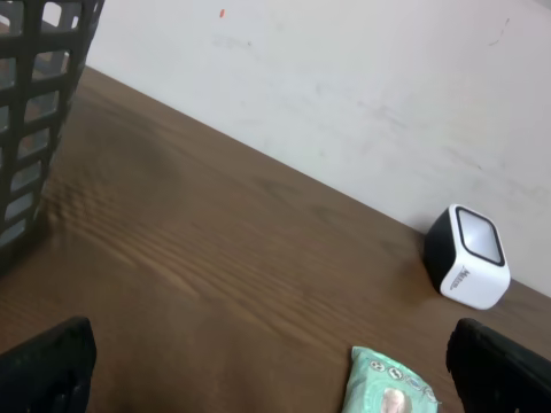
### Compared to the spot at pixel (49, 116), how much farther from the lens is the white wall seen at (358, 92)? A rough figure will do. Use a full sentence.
Behind the spot at pixel (49, 116), at a greater camera distance, sits the white wall seen at (358, 92), by 35 centimeters.

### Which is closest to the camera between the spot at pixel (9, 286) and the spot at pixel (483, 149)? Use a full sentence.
Looking at the spot at pixel (9, 286) and the spot at pixel (483, 149), what sits nearer the lens is the spot at pixel (9, 286).

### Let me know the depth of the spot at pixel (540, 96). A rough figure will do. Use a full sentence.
Measured from the camera, the spot at pixel (540, 96) is 51 centimeters away.

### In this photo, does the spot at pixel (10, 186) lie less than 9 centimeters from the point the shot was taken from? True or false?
False

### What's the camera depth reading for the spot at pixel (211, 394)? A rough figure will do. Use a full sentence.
The spot at pixel (211, 394) sits 25 centimeters from the camera.

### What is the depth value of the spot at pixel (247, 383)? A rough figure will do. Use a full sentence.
The spot at pixel (247, 383) appears at a camera distance of 27 centimeters.

